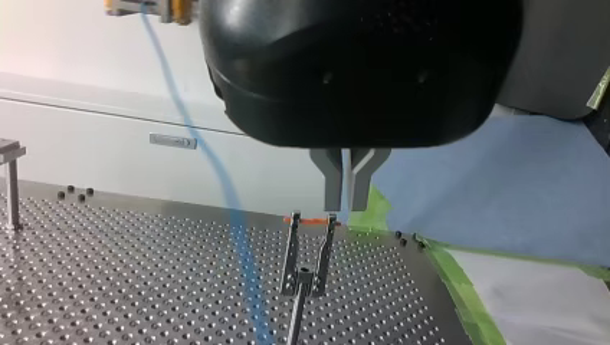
Input: Now determine: the spot at (53,114) or the forked post @ (304,278), which is farther from the camera? Tell me briefly.
Output: the spot at (53,114)
Input: Distance of the spot at (563,164) from the lens? Tell me briefly.
Output: Roughly 101.9 cm.
Input: I want to know how far the forked post @ (304,278) is from the spot at (65,111). Tell me briefly.
Output: Approximately 102.0 cm.
Input: What depth does the camera see the spot at (422,268) at? Tell me briefly.
Output: 62.7 cm or so.
Input: How far away from the viewer does the spot at (123,89) sit? Tell me briefly.
Output: The spot at (123,89) sits about 130.1 cm away.
Input: camera to the spot at (65,111) distance pls
Tell me briefly.
Output: Around 109.2 cm.
